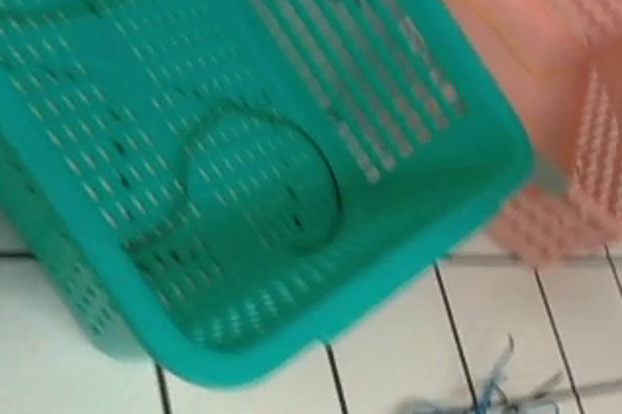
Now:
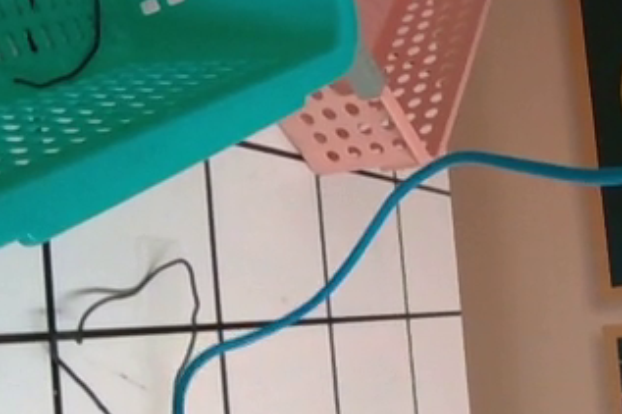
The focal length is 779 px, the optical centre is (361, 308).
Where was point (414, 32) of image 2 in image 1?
[594, 127]
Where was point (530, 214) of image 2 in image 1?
out of view
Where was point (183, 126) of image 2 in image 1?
[409, 248]
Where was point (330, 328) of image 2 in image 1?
[577, 396]
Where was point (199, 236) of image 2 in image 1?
[446, 337]
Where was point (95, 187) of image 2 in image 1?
[359, 300]
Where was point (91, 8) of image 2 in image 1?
[332, 188]
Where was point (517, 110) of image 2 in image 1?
out of view
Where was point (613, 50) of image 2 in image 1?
out of view
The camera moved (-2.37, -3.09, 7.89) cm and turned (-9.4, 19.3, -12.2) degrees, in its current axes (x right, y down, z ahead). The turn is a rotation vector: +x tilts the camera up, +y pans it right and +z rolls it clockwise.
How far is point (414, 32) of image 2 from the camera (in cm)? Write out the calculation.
Match in image 1: (594, 127)
Lens distortion: small
Without the rotation = (594, 127) rotated by (9.4, -19.3, 12.2) degrees = (377, 25)
Parallax in x = 377 - 414 = -37 px
Pixels from centre = 377 - 361 = 16 px
Depth = (focal length * move right - pixels from centre * move ahead) / parallax = (779 * (-2.37) - 16 * 7.89) / (-37) = (-1846.23 - 126.24) / (-37) = -1972.47 / (-37) = 53.3 cm
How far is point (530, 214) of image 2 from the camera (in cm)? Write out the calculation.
Match in image 1: out of view, so can't triangulate
Depth by eye ≈ 67.6 cm
